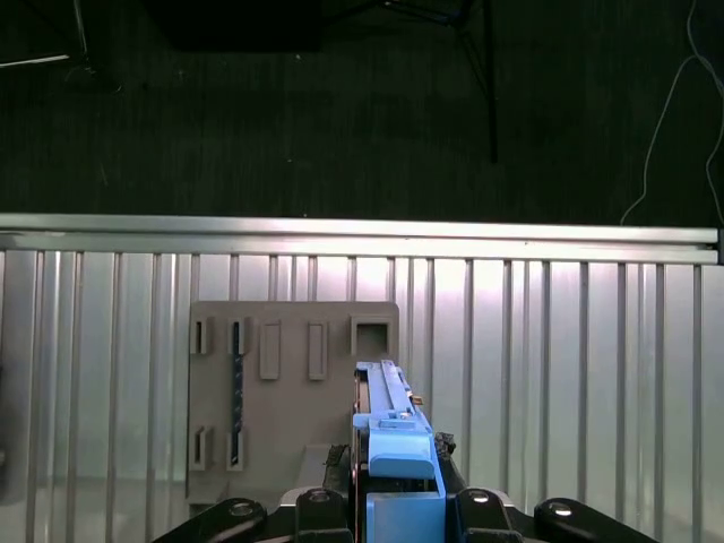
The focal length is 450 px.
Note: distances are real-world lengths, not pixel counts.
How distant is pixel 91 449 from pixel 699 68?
69.12 inches

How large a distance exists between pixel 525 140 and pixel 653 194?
0.415 meters

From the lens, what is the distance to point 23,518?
44.3 cm

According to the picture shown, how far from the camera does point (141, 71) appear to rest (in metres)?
1.291

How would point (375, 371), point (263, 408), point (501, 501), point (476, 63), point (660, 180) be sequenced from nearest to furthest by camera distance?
point (501, 501), point (375, 371), point (263, 408), point (476, 63), point (660, 180)

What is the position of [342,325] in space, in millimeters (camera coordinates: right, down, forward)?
(-20, 48, 443)

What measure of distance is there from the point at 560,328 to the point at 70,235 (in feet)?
1.670

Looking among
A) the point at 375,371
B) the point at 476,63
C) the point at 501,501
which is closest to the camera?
the point at 501,501

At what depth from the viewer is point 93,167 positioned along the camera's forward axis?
1.290 meters

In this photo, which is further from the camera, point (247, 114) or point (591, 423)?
point (247, 114)

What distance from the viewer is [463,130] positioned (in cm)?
129.9

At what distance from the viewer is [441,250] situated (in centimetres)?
45.7

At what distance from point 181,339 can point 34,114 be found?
1.260 meters

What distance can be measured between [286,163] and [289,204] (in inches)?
4.66

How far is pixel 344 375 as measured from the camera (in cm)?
44.2

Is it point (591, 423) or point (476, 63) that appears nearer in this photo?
point (591, 423)

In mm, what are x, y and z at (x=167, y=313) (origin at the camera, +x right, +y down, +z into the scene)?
(-196, 38, 450)

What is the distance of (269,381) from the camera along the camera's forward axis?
441 mm

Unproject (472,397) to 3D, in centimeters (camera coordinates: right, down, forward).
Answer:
(11.2, 12.3, 45.4)

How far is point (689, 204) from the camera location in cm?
131.7

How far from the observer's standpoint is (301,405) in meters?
0.440

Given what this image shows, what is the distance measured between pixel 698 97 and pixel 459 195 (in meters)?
0.786

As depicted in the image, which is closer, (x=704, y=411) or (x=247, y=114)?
(x=704, y=411)
